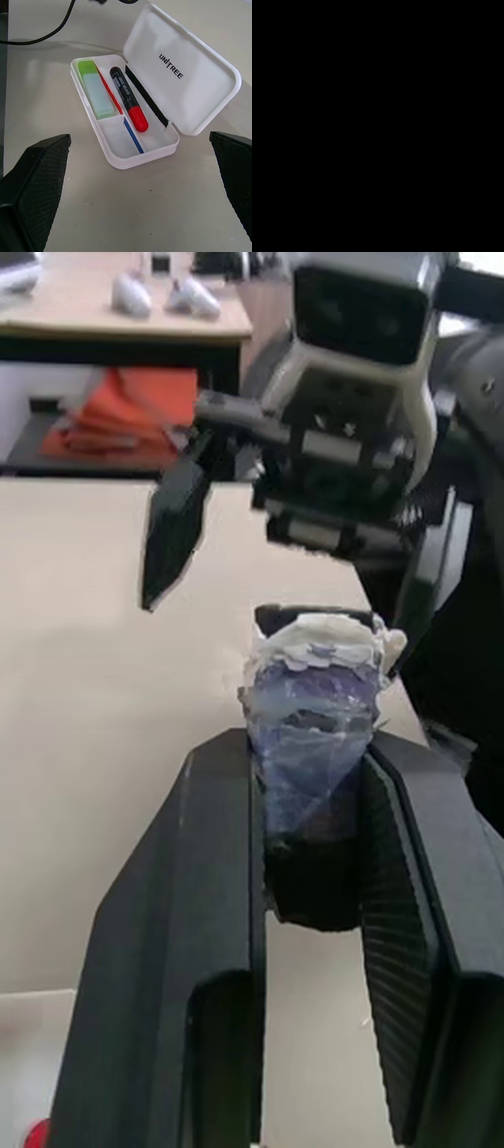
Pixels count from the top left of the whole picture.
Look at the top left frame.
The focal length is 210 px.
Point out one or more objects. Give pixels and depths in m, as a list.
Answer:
- pencil case (199, 102): 0.241 m
- red marker (127, 99): 0.283 m

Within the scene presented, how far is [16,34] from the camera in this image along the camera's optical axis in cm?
41.7

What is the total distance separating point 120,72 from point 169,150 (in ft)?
0.490

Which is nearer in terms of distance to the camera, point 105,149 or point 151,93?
point 105,149

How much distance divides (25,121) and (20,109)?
0.024m

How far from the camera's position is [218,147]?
0.096m

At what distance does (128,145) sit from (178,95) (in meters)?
0.092

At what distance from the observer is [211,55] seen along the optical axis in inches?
8.99

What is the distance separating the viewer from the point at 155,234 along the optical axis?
0.185m

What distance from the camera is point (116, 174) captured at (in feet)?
0.734

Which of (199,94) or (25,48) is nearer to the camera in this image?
(199,94)

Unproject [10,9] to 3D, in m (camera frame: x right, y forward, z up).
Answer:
(-0.284, 0.501, 0.287)

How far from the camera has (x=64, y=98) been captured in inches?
11.93

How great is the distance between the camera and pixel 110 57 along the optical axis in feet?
1.166

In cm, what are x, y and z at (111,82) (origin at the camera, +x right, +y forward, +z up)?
(-2.3, 32.6, 6.9)

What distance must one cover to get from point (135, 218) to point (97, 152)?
0.085m

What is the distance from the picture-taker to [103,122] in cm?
26.0

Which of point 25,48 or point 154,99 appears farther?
point 25,48
